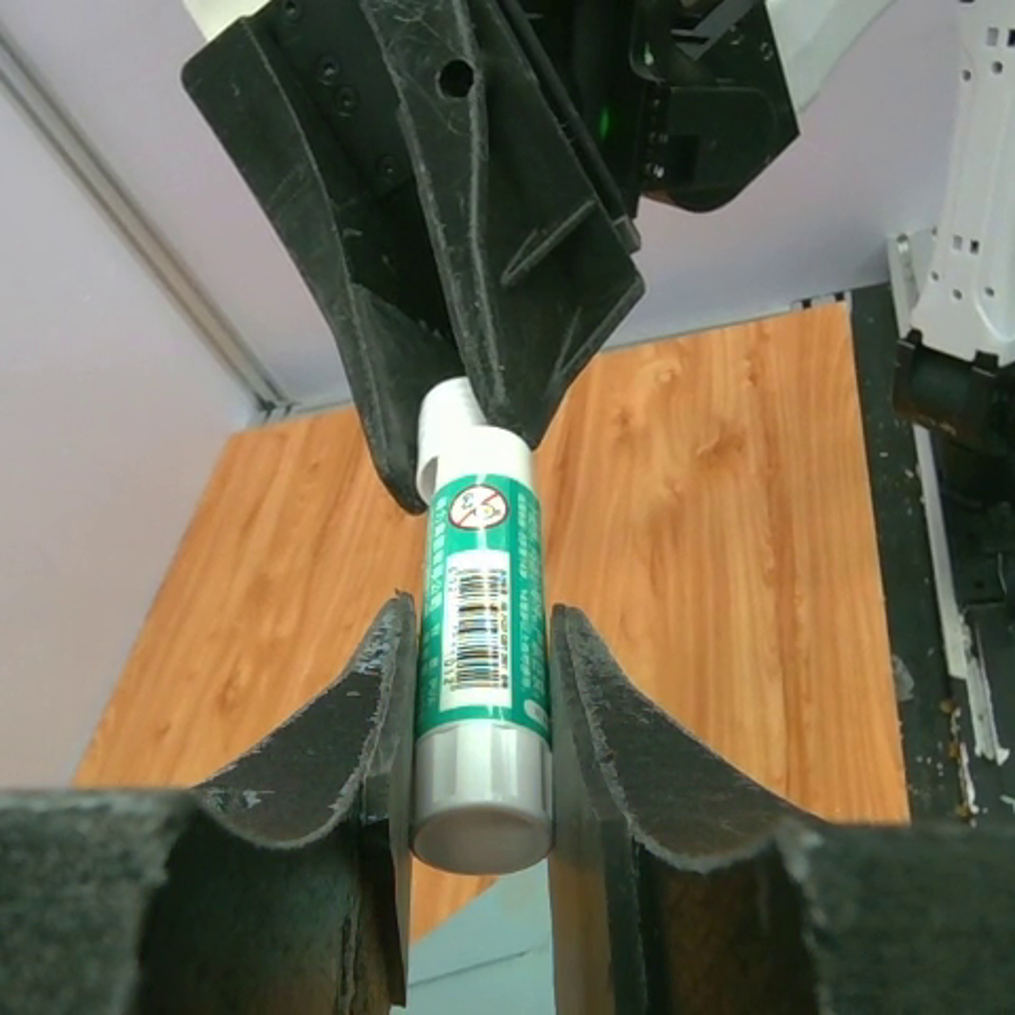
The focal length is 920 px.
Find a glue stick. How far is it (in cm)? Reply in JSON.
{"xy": [485, 692], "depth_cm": 10.5}
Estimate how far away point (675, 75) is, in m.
0.300
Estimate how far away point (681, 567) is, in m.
0.712
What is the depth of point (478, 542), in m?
0.140
